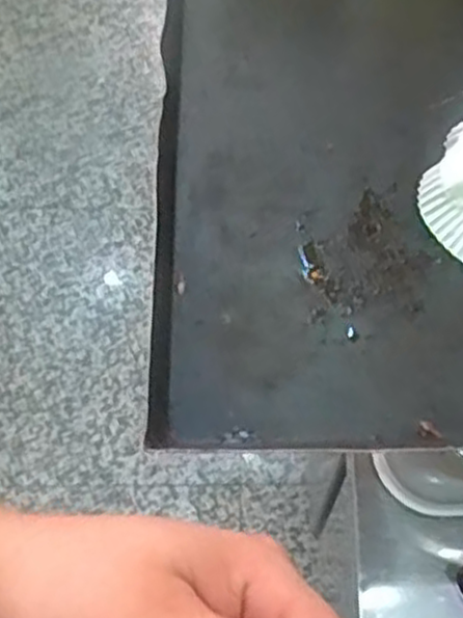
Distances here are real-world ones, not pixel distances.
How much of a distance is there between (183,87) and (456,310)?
8.94 inches

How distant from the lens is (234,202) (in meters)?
0.48

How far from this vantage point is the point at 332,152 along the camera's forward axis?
50.7 centimetres

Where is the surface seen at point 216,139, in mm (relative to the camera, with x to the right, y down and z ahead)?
(-9, -107, 504)

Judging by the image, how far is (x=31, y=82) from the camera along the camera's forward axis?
197.9 cm

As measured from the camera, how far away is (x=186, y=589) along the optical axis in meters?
0.24

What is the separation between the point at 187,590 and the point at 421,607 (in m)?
0.44

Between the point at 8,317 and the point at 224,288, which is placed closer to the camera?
the point at 224,288

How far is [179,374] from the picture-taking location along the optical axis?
429 mm

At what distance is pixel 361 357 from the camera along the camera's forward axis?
1.425 feet

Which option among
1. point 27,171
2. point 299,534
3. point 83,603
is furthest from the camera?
point 27,171

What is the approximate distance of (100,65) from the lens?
6.468ft

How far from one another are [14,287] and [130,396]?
1.147 feet

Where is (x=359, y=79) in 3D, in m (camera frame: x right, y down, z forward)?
(0.088, -0.156, 0.533)

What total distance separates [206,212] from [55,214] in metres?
1.35

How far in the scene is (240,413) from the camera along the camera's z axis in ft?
1.38

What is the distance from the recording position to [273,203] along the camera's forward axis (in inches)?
19.01

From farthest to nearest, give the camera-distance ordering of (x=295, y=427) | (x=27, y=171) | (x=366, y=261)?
(x=27, y=171), (x=366, y=261), (x=295, y=427)

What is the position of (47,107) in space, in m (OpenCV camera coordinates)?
(-0.436, -0.478, 1.923)

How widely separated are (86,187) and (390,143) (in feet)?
4.48

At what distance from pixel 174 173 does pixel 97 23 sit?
67.40 inches

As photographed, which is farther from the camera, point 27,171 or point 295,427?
point 27,171

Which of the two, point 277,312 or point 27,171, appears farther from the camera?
point 27,171
